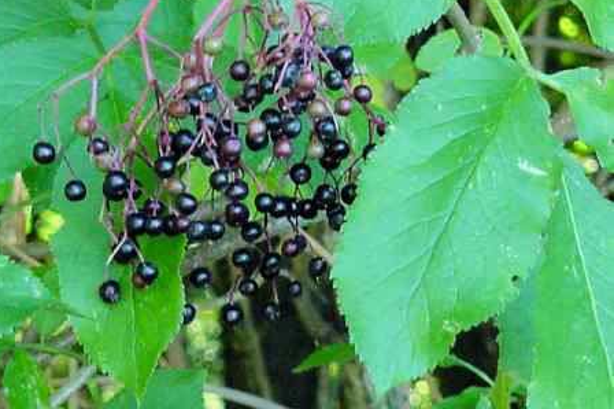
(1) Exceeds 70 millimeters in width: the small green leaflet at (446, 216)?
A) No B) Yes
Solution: A) No
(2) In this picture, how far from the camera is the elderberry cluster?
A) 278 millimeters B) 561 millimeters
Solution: B) 561 millimeters
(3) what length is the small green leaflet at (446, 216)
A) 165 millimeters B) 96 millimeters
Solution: B) 96 millimeters
